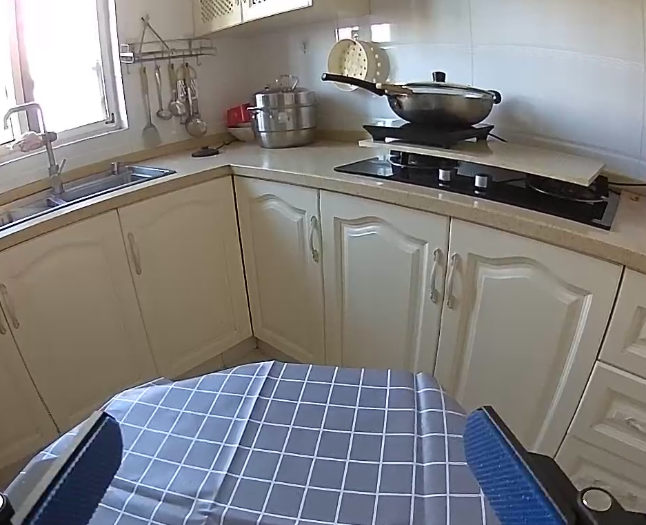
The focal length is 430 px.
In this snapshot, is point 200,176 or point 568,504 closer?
point 568,504

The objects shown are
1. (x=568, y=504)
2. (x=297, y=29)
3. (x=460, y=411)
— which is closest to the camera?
(x=568, y=504)

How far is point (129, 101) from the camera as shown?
162.7cm

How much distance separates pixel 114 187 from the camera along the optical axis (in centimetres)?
127.1

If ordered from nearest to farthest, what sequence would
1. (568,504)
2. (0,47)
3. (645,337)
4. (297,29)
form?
(568,504), (645,337), (0,47), (297,29)

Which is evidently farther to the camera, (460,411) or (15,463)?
(15,463)

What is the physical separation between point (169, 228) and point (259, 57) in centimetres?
112.7

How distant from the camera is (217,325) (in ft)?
5.094

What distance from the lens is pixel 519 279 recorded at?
856 millimetres

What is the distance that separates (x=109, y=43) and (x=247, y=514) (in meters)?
1.922

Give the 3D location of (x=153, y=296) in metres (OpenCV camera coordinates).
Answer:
(-0.557, 0.109, 1.321)

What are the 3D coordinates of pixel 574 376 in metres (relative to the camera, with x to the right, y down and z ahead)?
(0.573, 0.243, 0.815)

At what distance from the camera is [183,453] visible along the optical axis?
40.2 cm

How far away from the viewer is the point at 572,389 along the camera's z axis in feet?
2.711

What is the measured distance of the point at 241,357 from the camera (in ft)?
5.532

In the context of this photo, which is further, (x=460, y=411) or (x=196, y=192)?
(x=196, y=192)

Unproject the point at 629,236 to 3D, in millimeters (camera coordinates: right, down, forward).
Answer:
(636, -67, 716)

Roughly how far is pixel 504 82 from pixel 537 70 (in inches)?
5.04

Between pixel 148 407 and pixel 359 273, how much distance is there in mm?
805

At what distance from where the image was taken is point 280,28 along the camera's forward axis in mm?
1744

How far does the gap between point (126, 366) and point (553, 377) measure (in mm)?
1278

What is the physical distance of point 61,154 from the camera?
1.426 metres

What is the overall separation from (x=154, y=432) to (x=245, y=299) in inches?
47.27
